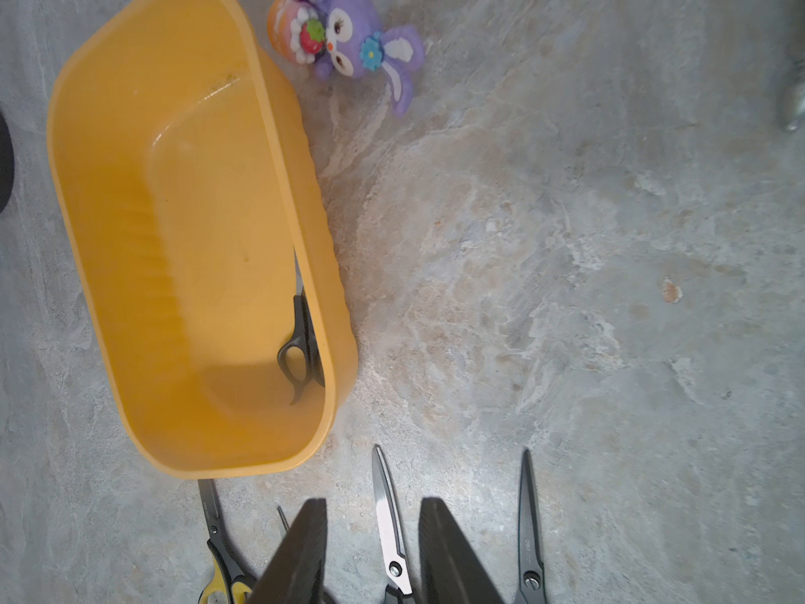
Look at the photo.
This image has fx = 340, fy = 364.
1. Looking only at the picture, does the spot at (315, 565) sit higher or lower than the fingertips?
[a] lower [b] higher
a
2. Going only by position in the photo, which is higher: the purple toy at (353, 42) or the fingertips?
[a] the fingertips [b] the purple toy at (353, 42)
b
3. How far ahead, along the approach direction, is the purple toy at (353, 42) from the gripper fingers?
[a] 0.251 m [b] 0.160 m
b
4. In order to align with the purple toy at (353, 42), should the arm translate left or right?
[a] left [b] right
a
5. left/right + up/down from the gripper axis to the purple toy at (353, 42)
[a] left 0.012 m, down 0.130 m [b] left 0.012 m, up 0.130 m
b
